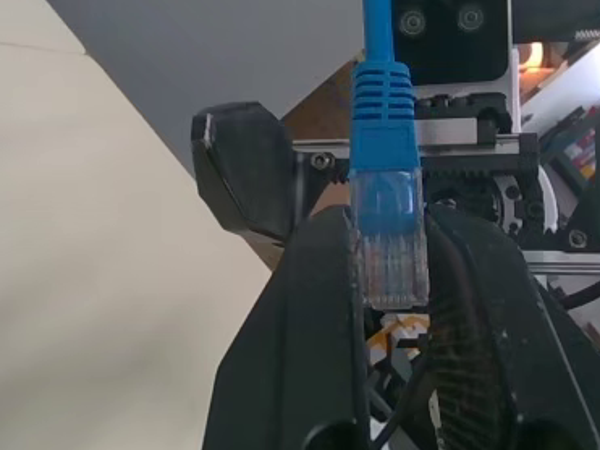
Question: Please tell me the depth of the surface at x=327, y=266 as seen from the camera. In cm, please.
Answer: 8.0 centimetres.

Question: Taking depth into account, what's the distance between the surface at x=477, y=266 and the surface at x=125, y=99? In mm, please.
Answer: 623 millimetres.

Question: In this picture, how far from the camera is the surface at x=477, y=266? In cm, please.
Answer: 7.5 centimetres.

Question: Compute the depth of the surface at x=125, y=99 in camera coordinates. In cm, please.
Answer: 65.1 centimetres.

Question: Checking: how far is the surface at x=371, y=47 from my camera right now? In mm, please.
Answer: 114 millimetres.

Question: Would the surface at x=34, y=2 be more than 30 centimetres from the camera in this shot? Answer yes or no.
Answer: Yes.

